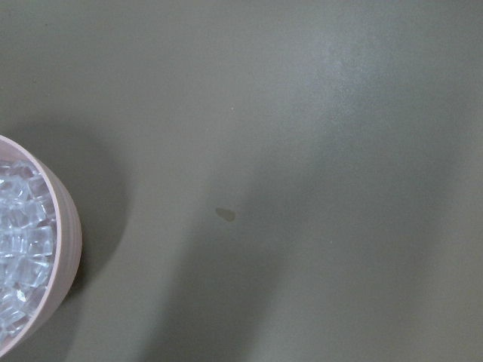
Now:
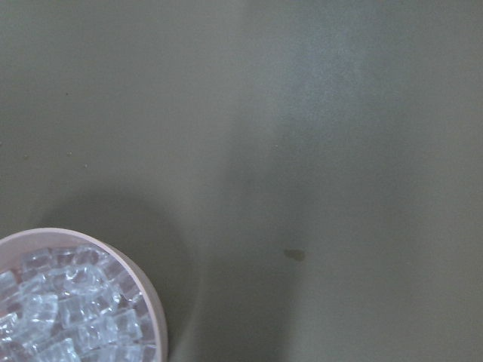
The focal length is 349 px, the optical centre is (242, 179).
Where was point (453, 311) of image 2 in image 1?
[363, 297]
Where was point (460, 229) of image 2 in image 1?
[388, 220]
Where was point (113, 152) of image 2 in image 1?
[76, 86]
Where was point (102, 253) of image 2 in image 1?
[33, 171]
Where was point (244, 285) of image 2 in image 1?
[171, 234]
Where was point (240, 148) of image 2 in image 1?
[197, 105]
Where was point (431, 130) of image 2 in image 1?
[382, 121]
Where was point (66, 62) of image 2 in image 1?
out of view
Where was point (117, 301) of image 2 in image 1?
[40, 220]
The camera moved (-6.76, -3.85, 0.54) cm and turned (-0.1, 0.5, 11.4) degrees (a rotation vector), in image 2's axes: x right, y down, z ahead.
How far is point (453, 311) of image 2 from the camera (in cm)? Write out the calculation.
Match in image 1: (363, 297)
Lens distortion: small
Corrected for the turn = (363, 297) rotated by (0.1, -0.5, -11.4) degrees = (380, 270)
Disparity in x = 380 - 453 = -73 px
Pixels from centre = 380 - 242 = 138 px
Depth = (focal length × move right - pixels from centre × move ahead) / disparity = (349 × (-6.76) - 138 × 0.54) / (-73) = (-2359.24 - 74.52) / (-73) = -2433.76 / (-73) = 33.3 cm
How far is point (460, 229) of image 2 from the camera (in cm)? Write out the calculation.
Match in image 1: (388, 220)
Lens distortion: small
Corrected for the turn = (388, 220) rotated by (0.1, -0.5, -11.4) degrees = (390, 190)
Disparity in x = 390 - 460 = -70 px
Pixels from centre = 390 - 242 = 148 px
Depth = (focal length × move right - pixels from centre × move ahead) / disparity = (349 × (-6.76) - 148 × 0.54) / (-70) = (-2359.24 - 79.92) / (-70) = -2439.16 / (-70) = 34.8 cm
